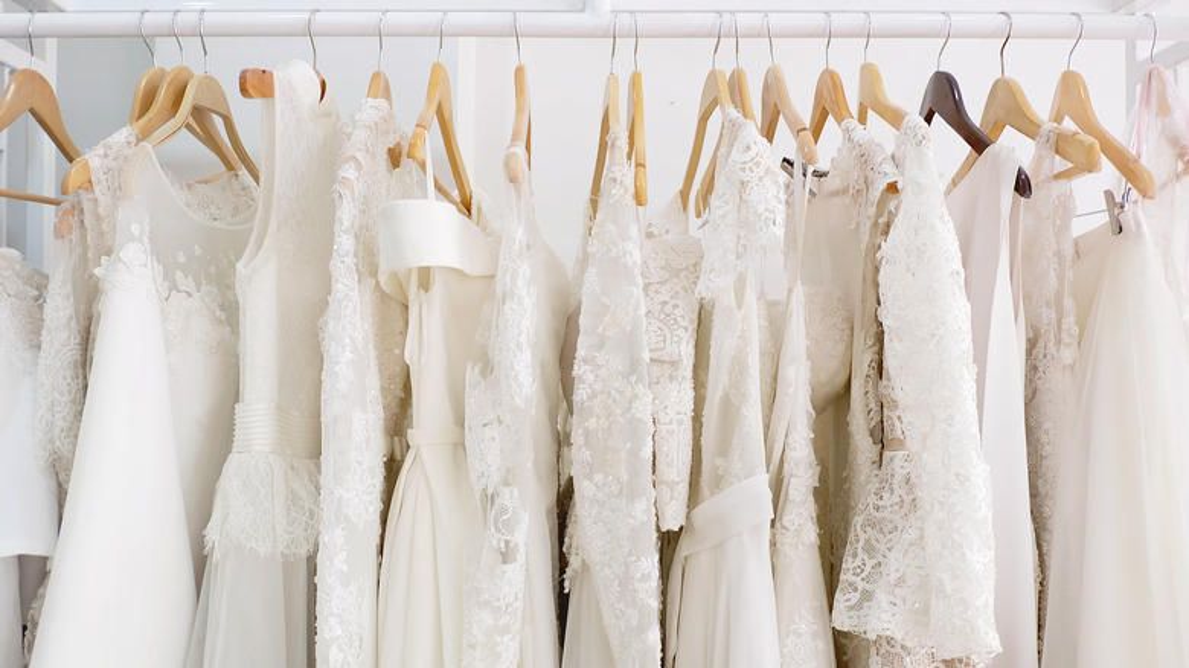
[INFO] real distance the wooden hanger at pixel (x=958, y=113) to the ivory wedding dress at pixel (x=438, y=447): 0.65 m
